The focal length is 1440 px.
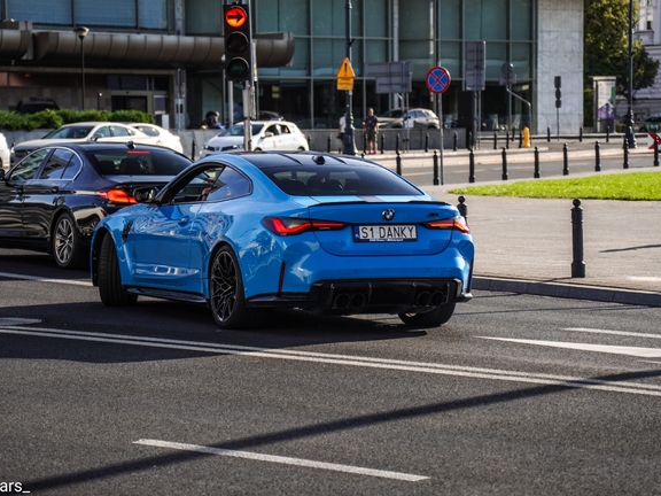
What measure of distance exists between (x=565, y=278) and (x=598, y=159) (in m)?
26.9

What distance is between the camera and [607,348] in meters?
10.2

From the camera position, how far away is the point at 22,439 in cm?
693

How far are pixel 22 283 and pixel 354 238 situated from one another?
5770 millimetres

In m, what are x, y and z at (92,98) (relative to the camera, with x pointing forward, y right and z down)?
(62.90, -10.39, -6.53)

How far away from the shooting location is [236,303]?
10.9 m

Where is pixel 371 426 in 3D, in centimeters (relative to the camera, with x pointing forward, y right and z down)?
(721, 20, 89)

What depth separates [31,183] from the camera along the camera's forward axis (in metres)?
17.3

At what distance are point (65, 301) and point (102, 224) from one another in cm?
85

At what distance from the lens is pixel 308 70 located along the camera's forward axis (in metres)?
68.5

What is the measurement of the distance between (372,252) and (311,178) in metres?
0.96

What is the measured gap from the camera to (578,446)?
22.0 ft

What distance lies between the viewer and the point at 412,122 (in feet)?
217

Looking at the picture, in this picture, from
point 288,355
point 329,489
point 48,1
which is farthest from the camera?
point 48,1

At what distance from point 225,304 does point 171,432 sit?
4078mm

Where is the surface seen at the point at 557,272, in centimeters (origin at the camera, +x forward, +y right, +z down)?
(1527, 239, 26)

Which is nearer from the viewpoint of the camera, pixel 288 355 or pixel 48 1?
pixel 288 355

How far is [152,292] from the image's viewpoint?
40.3 ft

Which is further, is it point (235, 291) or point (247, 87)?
point (247, 87)

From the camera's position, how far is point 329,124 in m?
68.6

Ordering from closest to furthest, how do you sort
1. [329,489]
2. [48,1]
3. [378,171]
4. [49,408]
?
[329,489]
[49,408]
[378,171]
[48,1]

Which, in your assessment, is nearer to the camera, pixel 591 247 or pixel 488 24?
pixel 591 247

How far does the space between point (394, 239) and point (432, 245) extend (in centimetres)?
32
